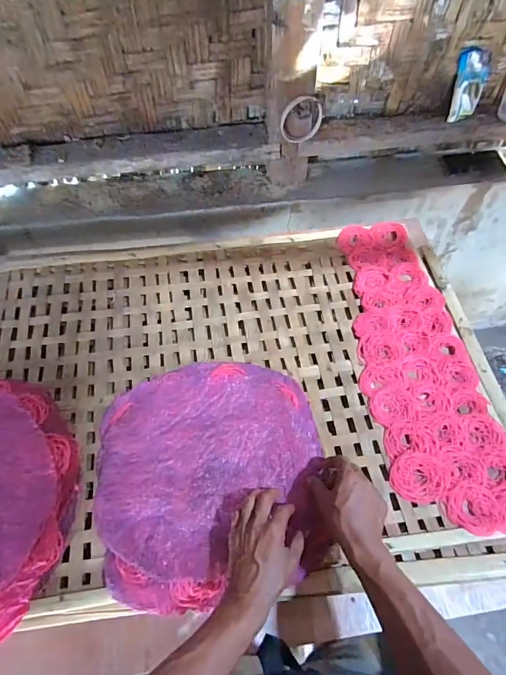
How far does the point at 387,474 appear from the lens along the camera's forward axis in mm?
606

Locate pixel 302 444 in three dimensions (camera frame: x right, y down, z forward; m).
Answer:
(0.078, 0.169, 0.625)

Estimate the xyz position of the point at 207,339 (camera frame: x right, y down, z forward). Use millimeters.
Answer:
(-84, 4, 732)

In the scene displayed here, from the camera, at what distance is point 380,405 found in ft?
2.16

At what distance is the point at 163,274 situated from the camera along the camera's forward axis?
2.603ft

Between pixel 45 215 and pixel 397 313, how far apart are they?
773mm

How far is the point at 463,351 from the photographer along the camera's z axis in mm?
695

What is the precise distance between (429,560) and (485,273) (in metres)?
0.97

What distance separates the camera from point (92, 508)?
0.58 meters

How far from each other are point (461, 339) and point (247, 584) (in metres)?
0.54

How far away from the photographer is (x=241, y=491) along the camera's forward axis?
0.59 m

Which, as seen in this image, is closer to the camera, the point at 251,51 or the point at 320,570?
the point at 320,570

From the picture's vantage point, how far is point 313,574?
0.54 m

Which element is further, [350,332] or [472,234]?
[472,234]

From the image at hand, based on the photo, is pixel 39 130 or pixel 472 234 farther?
pixel 472 234

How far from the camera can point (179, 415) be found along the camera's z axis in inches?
25.63

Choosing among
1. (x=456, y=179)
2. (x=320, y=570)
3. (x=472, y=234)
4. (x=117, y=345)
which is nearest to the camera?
(x=320, y=570)

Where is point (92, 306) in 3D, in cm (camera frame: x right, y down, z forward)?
(-30.5, -5.9, 75.6)

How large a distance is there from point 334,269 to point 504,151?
575 mm

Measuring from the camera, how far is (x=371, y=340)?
0.72m

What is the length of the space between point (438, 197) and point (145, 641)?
104.9 cm

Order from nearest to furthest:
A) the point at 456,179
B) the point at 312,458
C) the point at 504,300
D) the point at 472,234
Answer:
1. the point at 312,458
2. the point at 456,179
3. the point at 472,234
4. the point at 504,300

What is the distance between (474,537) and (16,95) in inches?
41.79
